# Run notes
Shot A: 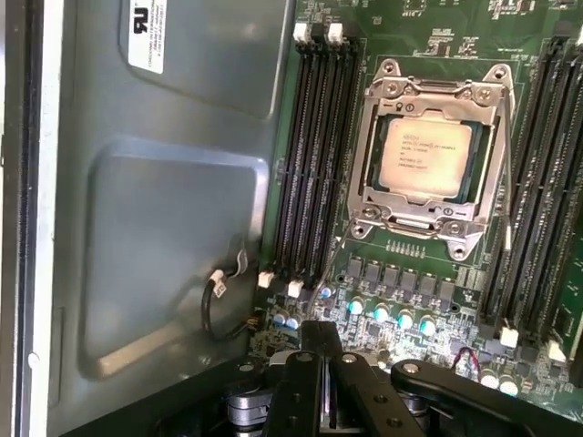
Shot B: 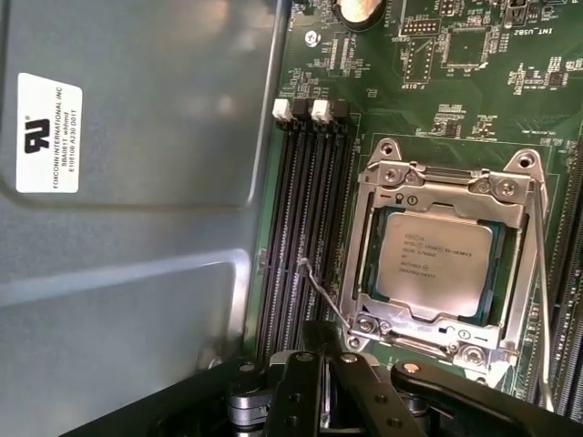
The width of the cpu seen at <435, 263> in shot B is 4.3 cm.
